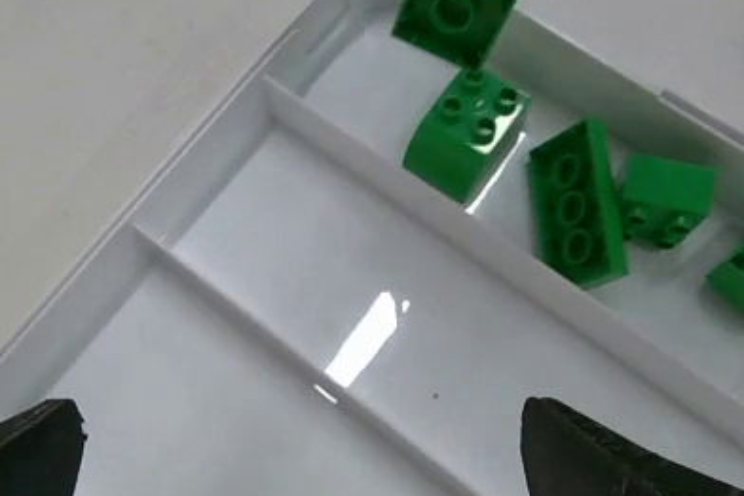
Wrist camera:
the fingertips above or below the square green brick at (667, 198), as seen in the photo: below
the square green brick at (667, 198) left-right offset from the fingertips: right by 0.132 metres
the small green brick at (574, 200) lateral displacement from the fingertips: right by 0.104 metres
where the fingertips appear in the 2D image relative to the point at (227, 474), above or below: above
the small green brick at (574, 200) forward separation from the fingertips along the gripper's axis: 0.142 metres
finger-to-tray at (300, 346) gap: 0.155 metres
